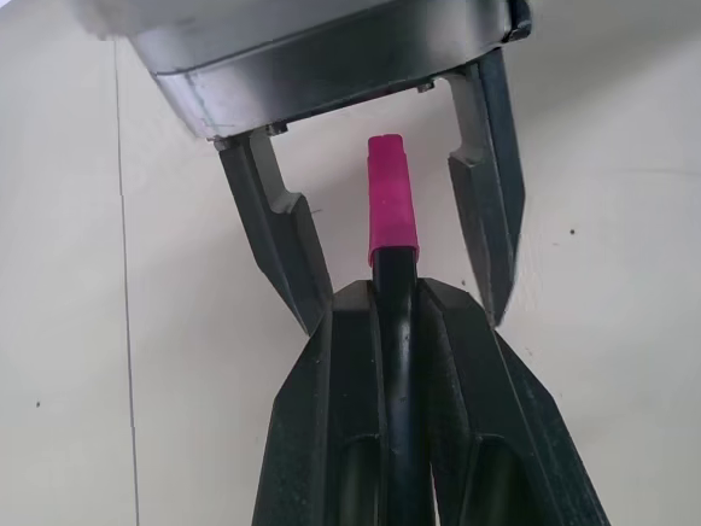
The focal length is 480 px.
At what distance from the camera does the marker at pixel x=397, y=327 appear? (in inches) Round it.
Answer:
3 in
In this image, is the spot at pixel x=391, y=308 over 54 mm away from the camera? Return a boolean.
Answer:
true
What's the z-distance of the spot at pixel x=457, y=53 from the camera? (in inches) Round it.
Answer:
3 in
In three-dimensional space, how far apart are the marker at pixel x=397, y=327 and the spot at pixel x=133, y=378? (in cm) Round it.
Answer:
21 cm
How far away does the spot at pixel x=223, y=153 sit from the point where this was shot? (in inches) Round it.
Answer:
4 in
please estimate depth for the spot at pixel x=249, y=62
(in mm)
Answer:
74 mm
